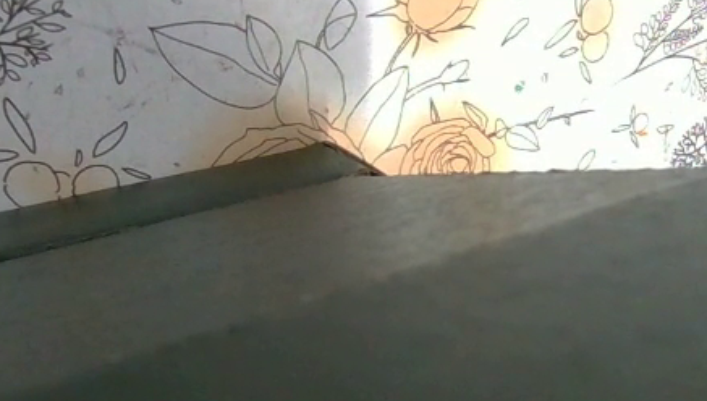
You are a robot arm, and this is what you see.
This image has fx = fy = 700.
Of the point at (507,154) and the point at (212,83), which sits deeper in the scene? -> The point at (507,154) is further away.
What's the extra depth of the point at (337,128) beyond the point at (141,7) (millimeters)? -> The point at (337,128) sits 25 mm further back.
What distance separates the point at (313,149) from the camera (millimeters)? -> Roughly 145 mm.
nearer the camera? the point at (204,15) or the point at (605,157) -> The point at (204,15).
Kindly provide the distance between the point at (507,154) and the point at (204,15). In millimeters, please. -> Roughly 80 mm in a straight line.
